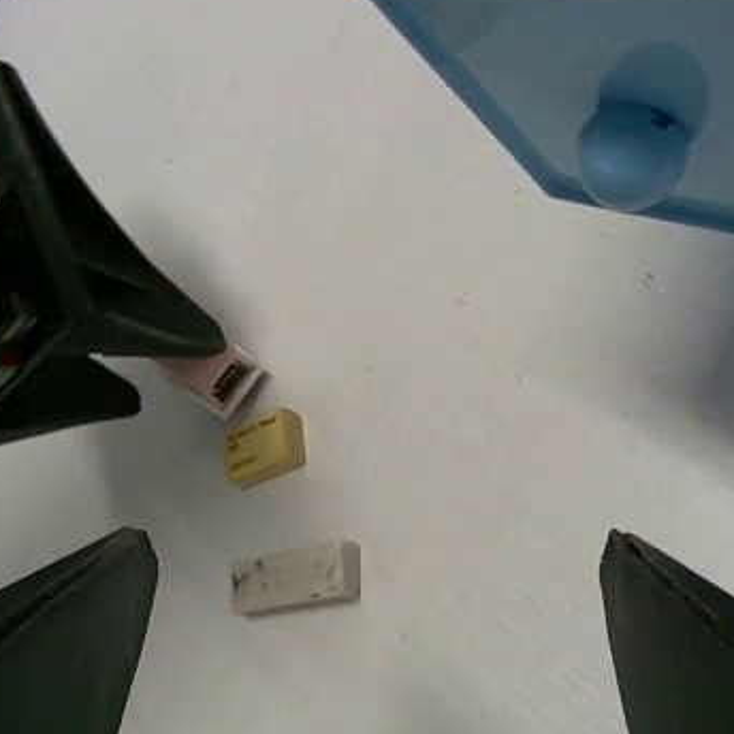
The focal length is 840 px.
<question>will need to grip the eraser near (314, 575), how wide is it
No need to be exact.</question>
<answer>roughly 21 millimetres</answer>
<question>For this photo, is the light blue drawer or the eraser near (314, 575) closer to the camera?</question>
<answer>the light blue drawer</answer>
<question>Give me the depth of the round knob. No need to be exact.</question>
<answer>roughly 141 millimetres</answer>
